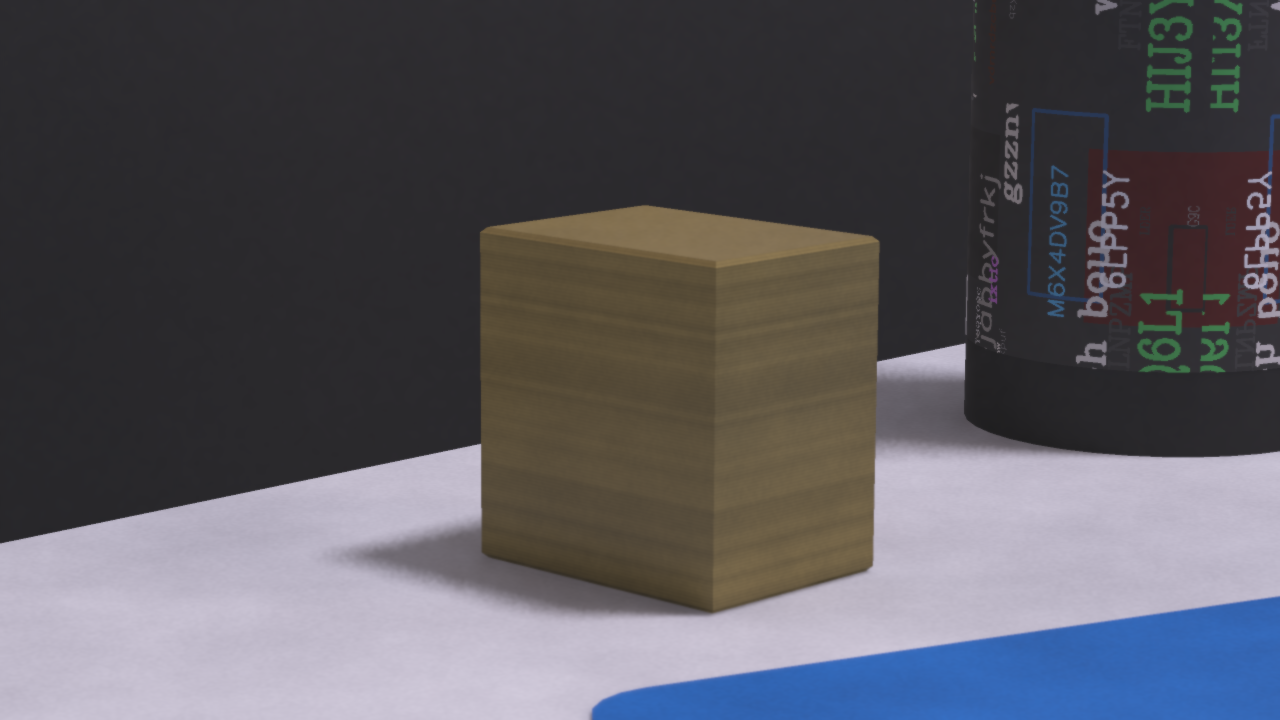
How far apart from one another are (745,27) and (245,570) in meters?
0.410

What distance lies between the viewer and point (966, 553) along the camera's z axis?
1.595 feet

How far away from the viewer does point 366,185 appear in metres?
0.764

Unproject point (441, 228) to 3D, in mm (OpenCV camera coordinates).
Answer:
(-49, -32, 784)

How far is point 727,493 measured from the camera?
44.9 centimetres

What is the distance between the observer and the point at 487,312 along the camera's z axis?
474 millimetres

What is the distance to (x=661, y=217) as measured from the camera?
1.587 ft

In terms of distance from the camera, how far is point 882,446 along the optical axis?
562 millimetres

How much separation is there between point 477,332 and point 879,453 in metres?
0.256

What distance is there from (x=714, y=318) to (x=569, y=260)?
29 mm

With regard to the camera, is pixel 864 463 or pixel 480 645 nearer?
pixel 480 645

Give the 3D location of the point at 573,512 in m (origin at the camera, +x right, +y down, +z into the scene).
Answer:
(-0.010, 0.022, 0.467)

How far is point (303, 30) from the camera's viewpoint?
74.3cm

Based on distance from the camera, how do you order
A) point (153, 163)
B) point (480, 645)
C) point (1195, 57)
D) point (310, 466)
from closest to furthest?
point (480, 645) < point (1195, 57) < point (153, 163) < point (310, 466)

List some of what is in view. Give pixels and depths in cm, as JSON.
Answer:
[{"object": "block", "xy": [679, 402], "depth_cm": 44.9}]

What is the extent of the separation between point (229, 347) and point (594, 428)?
292 mm

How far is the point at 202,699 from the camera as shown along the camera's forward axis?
40.9 cm

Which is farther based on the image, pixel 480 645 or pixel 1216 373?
pixel 1216 373
